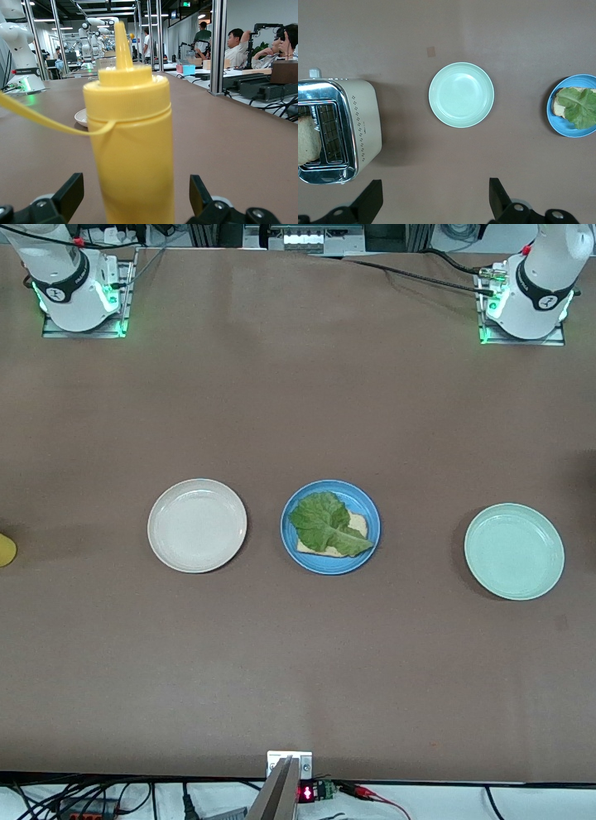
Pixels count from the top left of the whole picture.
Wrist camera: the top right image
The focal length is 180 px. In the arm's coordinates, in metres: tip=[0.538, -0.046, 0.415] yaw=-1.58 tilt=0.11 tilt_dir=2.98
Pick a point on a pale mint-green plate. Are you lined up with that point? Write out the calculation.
Pale mint-green plate: at (461, 94)
Spot straight below the gripper: (447, 108)
Offset right in the picture ≈ 0.046 m
Offset up in the picture ≈ 0.042 m
Picture right, in the arm's axes = (cos(yaw), sin(yaw)) = (cos(-1.58), sin(-1.58)) = (-0.009, -1.000)
Picture up, in the arm's axes = (-sin(yaw), cos(yaw)) = (1.000, -0.009)
Move = offset right * picture right + offset up * picture up = 0.046 * (-0.009, -1.000) + 0.042 * (1.000, -0.009) = (0.042, -0.046) m
New position = tip + move = (0.538, -0.046) + (0.042, -0.046) = (0.580, -0.092) m
Length of the move = sqrt(0.042^2 + (-0.046)^2) = 0.062 m
Lined up (within 0.02 m)? 0.062 >= 0.02, so no
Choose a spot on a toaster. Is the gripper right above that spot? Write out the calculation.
Toaster: at (363, 126)
Spot straight below the gripper: (447, 108)
Offset right in the picture ≈ -0.213 m
Offset up in the picture ≈ -0.023 m
Picture right, in the arm's axes = (cos(yaw), sin(yaw)) = (cos(-1.58), sin(-1.58)) = (-0.009, -1.000)
Picture up, in the arm's axes = (-sin(yaw), cos(yaw)) = (1.000, -0.009)
Move = offset right * picture right + offset up * picture up = -0.213 * (-0.009, -1.000) + (-0.023) * (1.000, -0.009) = (-0.021, 0.213) m
New position = tip + move = (0.538, -0.046) + (-0.021, 0.213) = (0.517, 0.167) m
Length of the move = sqrt((-0.021)^2 + 0.213^2) = 0.214 m
Lined up (within 0.02 m)? 0.214 >= 0.02, so no
